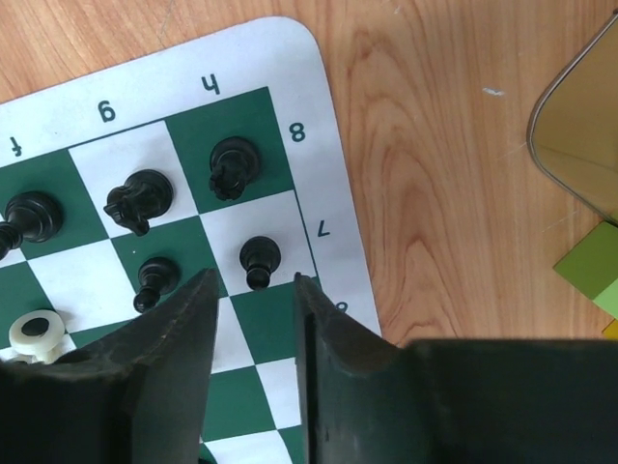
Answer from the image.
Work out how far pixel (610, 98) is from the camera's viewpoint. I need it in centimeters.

Seen from the camera, pixel (610, 98) lies at a depth of 11.9 cm.

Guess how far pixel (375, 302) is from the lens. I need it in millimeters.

From the viewpoint of this photo, pixel (375, 302) is 175 mm away.

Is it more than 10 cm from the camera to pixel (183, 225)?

Yep.

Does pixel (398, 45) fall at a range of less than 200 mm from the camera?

Yep.

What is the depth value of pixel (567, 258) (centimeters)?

Pixel (567, 258) lies at roughly 16.9 cm from the camera.

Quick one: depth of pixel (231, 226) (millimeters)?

The range from the camera to pixel (231, 226) is 155 mm.

